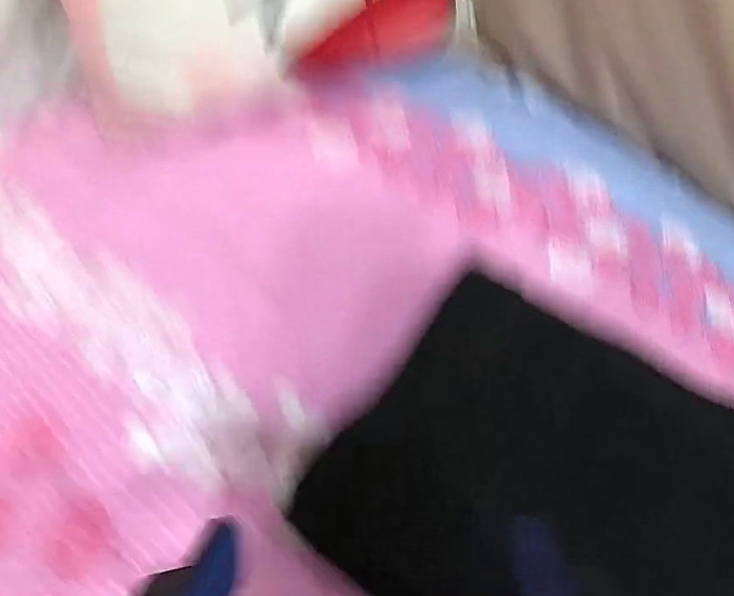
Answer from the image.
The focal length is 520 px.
What distance separates the surface at (317, 339) from the camera (centimeters)?
Around 25.0 cm.
What distance separates the surface at (23, 441) from the camera (centimeters)?
Around 19.5 cm.
What distance separates the surface at (395, 482) from the camera (centimeters)?
Around 19.7 cm.
What distance separates the surface at (253, 93) from the camera (centimeters)?
Around 38.6 cm.
What distance separates the surface at (264, 470) from the camera (centimeters)?
Around 20.1 cm.
What distance separates the surface at (264, 567) from the camera (centimeters)?
Around 17.4 cm.
how far is it the surface at (369, 431) to the surface at (264, 567)
Give it in centimeters.
Around 7.2 cm.
From the viewpoint of this shot, is the surface at (369, 431) under 9.5 cm away?
No.
